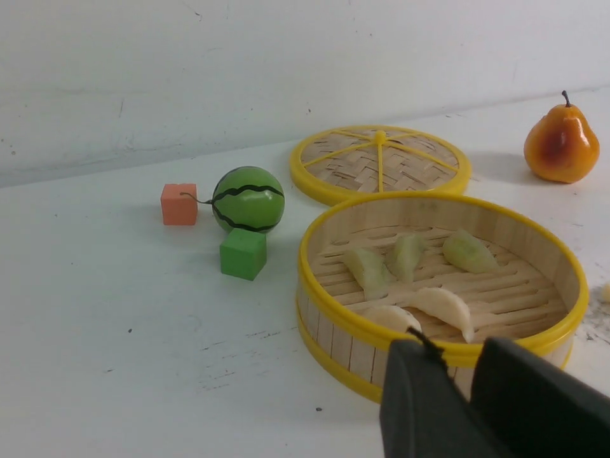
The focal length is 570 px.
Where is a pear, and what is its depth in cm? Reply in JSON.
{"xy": [562, 142], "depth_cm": 65.7}
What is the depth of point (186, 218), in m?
0.642
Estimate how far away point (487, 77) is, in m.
0.889
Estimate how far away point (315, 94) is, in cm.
82.3
